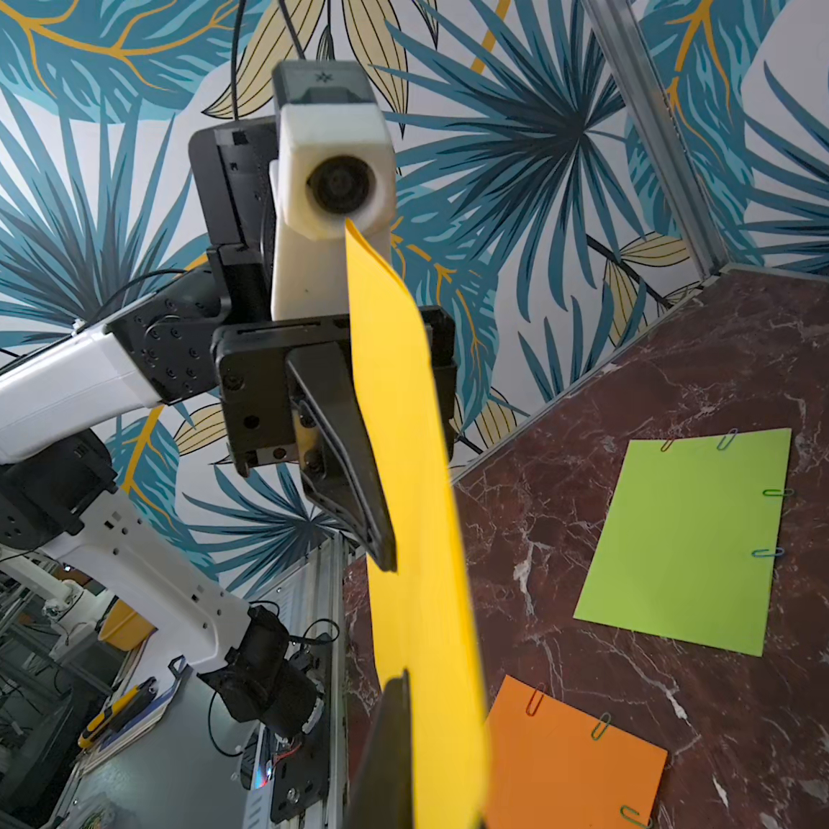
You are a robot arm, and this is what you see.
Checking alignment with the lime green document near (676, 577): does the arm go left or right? Right.
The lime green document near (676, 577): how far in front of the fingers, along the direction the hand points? 25.9cm.
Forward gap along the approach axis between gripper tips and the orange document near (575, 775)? 15.2cm.
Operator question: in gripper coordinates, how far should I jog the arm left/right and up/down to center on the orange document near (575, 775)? Right by 12.3cm, down by 28.9cm.
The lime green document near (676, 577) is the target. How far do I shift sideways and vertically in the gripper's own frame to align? Right by 22.9cm, down by 20.8cm.
